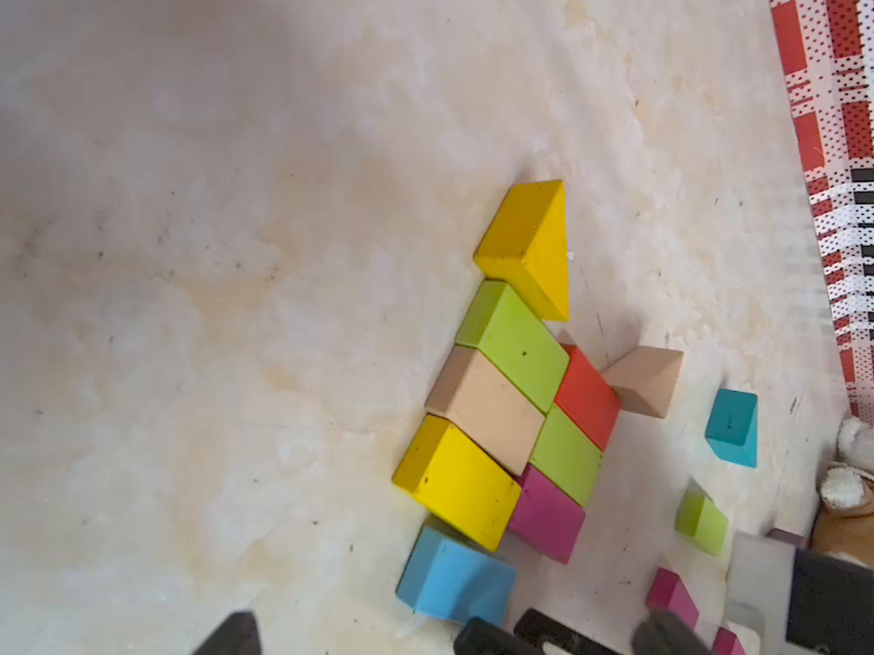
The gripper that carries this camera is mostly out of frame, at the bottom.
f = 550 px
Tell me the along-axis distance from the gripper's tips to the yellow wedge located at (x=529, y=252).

14.9 cm

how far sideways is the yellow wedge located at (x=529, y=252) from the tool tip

right by 3.2 cm

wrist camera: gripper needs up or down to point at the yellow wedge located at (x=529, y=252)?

up

